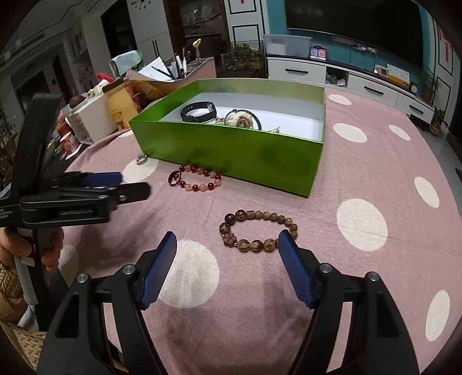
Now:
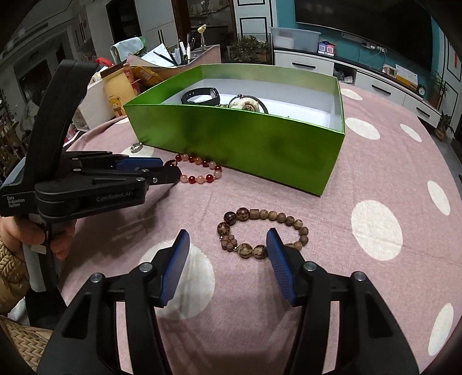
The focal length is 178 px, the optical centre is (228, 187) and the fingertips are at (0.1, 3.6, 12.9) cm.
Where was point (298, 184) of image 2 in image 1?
[287, 188]
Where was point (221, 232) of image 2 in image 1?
[222, 231]
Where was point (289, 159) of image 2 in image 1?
[279, 168]
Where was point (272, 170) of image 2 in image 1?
[264, 177]
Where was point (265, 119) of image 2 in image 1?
[257, 134]
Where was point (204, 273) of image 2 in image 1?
[210, 266]
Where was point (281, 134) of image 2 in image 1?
[271, 147]
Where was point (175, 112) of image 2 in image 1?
[176, 129]
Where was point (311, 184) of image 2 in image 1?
[299, 187]
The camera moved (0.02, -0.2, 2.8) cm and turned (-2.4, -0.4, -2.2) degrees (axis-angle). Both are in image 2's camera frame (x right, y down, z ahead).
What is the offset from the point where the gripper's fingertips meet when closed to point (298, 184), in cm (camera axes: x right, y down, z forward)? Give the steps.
Match in image 1: (287, 188)
Lens distortion: small
Corrected for the turn = (287, 188) rotated by (2.4, 0.4, 2.2) degrees = (288, 183)
Parallax in x = 288 - 298 = -10 px
Pixels from centre = 288 - 228 = 60 px
Depth = (focal length * move right - pixels from centre * move ahead) / parallax = (178 * 0.02 - 60 * 2.8) / (-10) = (3.56 - 168) / (-10) = -164.44 / (-10) = 16.4 cm
Right of the camera: about 6.8 cm
Down from the camera: about -0.3 cm
Offset = (right, down, depth) - fingertips = (6.8, -0.3, 16.4) - (0.1, 3.6, 12.9) = (6.7, -3.9, 3.5) cm
If I closed now, would that point be between the fingertips? no
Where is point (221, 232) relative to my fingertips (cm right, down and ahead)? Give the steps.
Match in image 1: (222, 231)
Lens distortion: small
Corrected for the turn = (222, 231) rotated by (2.4, 0.4, 2.2) degrees = (222, 223)
Parallax in y = 223 - 232 = -9 px, too small to triangulate
Depth by eye: about 14.5 cm
Right of the camera = (x - centre x) * depth / focal length = (221 - 228) * 14.5 / 178 = -0.6 cm
Down from the camera = (y - centre y) * depth / focal length = (232 - 187) * 14.5 / 178 = 3.7 cm
Offset = (right, down, depth) - fingertips = (-0.6, 3.7, 14.5) - (0.1, 3.6, 12.9) = (-0.7, 0.1, 1.6) cm
If I closed now, would that point be between the fingertips? maybe
